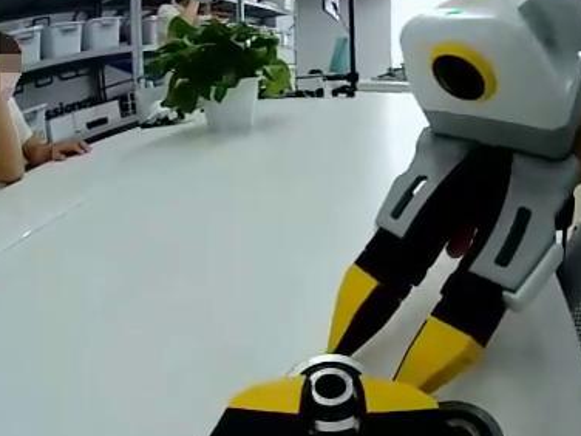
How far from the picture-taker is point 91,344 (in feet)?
0.58

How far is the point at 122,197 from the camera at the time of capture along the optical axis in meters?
0.43

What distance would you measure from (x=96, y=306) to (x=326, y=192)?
0.853 feet

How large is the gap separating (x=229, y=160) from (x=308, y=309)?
38.0 cm

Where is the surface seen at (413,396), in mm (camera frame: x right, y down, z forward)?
(34, 53, 80)

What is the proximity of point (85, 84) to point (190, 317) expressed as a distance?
2907 millimetres

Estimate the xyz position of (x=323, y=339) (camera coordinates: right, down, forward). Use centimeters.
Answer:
(1.7, 6.7, 17.1)

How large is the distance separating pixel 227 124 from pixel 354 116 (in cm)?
33.1

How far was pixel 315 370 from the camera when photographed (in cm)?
13.3

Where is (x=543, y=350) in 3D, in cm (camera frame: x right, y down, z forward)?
(14.0, 7.6, 13.2)

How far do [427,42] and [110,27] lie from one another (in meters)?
2.52

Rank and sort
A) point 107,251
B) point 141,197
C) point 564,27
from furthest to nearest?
point 141,197, point 107,251, point 564,27

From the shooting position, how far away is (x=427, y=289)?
0.650ft

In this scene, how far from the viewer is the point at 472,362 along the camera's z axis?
0.332ft

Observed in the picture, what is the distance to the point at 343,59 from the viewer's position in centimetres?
187.6

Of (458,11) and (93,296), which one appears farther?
(93,296)

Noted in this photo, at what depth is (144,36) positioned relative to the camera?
2.14 metres

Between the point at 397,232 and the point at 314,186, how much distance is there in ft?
0.79

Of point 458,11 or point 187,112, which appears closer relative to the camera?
point 458,11

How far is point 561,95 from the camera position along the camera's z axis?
8.1cm

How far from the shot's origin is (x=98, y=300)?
21.8 centimetres

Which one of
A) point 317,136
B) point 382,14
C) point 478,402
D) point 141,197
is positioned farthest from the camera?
point 382,14

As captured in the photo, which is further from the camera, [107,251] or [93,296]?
[107,251]
